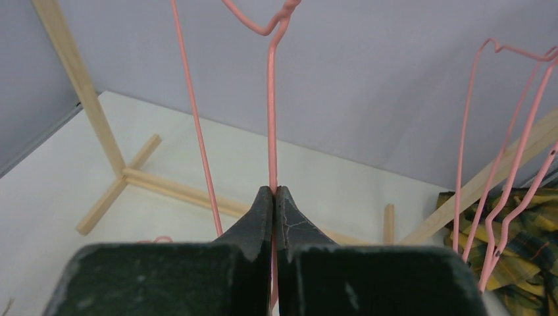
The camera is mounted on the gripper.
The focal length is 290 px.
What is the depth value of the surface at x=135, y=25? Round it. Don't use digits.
sixty-four centimetres
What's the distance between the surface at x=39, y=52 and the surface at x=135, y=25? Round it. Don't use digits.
twenty-six centimetres
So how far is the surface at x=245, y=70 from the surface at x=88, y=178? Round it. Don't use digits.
forty-two centimetres
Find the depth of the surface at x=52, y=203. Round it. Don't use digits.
fifty-seven centimetres
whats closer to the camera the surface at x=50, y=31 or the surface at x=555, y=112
the surface at x=555, y=112
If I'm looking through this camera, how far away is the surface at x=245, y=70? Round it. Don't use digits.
sixty-five centimetres
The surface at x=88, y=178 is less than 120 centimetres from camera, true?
yes
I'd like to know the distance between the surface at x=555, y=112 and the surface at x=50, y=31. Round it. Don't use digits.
fifty-nine centimetres
